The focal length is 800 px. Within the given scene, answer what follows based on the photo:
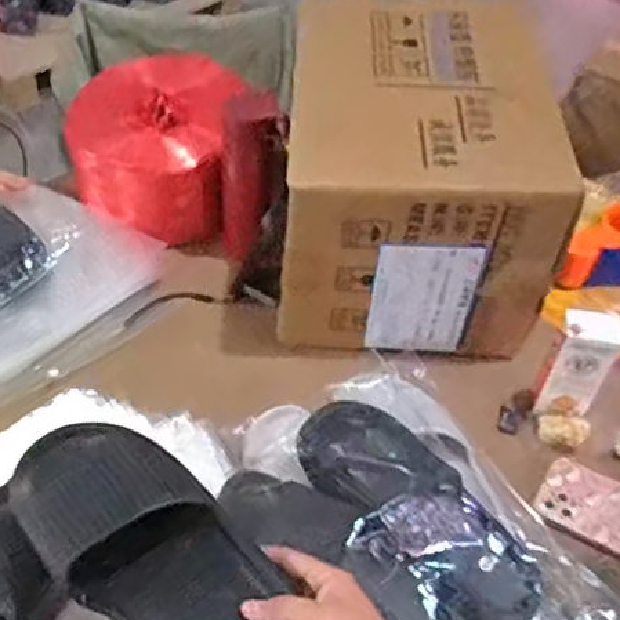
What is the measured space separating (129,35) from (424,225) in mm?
861

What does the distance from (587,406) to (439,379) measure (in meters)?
0.153

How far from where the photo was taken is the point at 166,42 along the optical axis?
1434mm

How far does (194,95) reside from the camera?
3.631ft

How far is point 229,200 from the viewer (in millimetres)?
987

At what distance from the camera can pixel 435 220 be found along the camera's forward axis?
2.666ft

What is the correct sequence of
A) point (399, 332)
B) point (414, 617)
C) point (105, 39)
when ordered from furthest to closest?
point (105, 39) → point (399, 332) → point (414, 617)

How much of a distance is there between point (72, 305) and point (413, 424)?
42.5 centimetres

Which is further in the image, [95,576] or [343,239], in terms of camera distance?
[343,239]

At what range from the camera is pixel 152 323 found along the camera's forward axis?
94.0cm

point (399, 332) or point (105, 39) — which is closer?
point (399, 332)

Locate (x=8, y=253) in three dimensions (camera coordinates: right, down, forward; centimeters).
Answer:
(-36.5, -6.8, 93.8)

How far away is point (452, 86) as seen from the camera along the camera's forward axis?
89.7 centimetres

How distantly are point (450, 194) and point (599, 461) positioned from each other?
320 mm

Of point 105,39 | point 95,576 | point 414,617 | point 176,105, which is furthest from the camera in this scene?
point 105,39

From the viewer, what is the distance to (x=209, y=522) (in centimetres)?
51.3

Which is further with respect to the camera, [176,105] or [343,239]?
[176,105]

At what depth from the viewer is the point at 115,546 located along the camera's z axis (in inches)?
19.53

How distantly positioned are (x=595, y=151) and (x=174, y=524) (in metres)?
1.484

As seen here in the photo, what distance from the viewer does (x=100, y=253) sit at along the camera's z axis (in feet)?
3.201

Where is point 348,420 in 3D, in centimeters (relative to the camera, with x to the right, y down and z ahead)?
(3.4, 10.3, 74.1)

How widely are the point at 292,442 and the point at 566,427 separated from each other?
11.91 inches

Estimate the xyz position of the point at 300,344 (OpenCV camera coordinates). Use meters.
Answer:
(-0.014, 0.042, 0.928)
